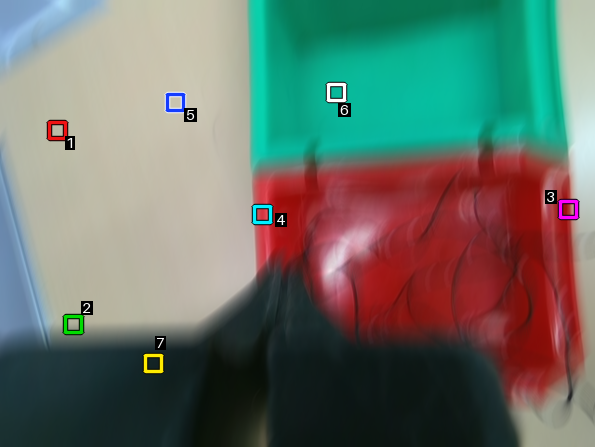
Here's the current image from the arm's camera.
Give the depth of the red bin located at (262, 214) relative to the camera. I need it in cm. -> I'd estimate 20.6 cm.
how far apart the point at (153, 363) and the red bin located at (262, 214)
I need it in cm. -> They're about 17.4 cm apart.
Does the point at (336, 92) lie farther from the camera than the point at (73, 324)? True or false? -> False
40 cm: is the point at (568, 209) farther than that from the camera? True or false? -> False
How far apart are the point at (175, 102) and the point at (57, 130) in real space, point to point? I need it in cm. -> I get 13.0 cm.
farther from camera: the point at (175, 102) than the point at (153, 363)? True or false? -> True
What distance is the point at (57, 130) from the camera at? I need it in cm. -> The camera is 34.6 cm from the point at (57, 130).
